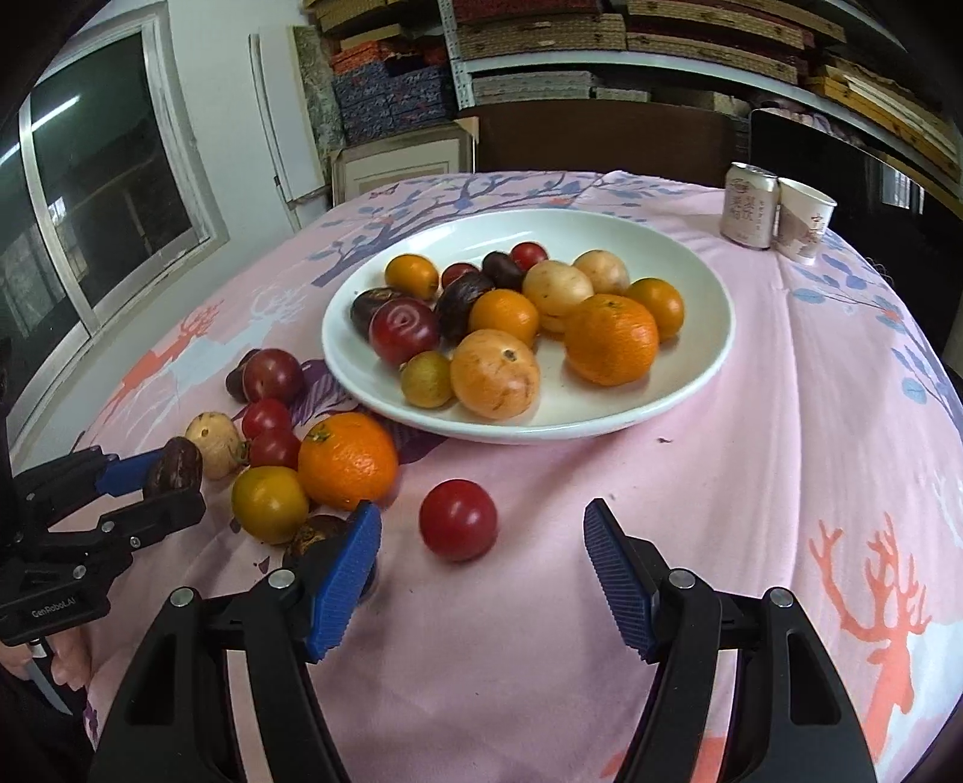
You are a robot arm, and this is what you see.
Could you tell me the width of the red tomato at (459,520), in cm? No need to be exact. 3 cm
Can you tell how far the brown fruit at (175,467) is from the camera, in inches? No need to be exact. 5 in
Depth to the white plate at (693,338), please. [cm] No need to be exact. 18 cm
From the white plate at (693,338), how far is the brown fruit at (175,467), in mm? 273 mm
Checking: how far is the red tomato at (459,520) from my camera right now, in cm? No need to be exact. 13 cm
